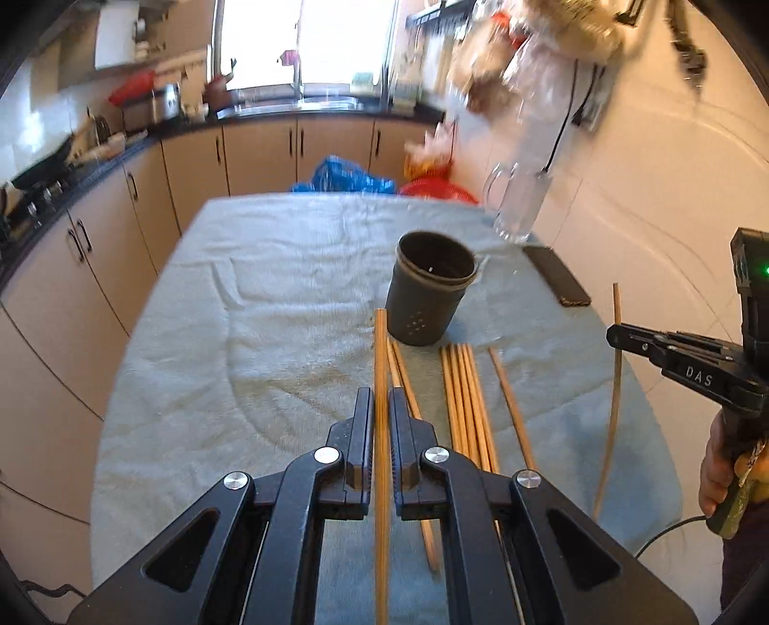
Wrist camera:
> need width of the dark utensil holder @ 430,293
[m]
About 0.074 m across.
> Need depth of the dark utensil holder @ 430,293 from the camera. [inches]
The depth is 10.5 in.
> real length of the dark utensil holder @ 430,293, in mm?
124 mm or so.
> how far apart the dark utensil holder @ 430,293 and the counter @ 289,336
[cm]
They're about 15.7 cm apart.
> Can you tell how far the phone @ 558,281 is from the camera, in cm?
The camera is 45.3 cm from the phone @ 558,281.
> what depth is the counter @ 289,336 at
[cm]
Estimated at 30.9 cm.
